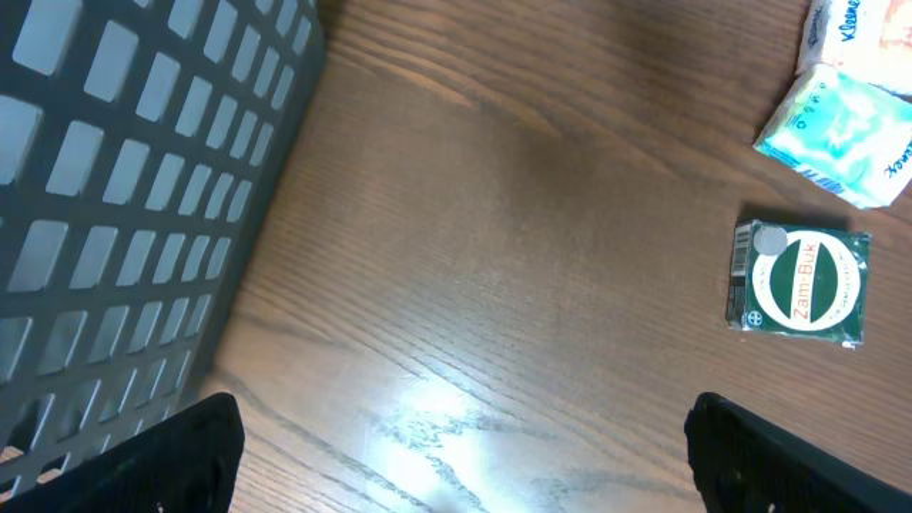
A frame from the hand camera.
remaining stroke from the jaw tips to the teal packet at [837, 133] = 19.0cm
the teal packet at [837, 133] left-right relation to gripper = right
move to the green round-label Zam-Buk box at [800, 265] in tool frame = 19.2cm to the right, then 4.5cm down, then 15.9cm forward
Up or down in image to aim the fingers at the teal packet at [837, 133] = up
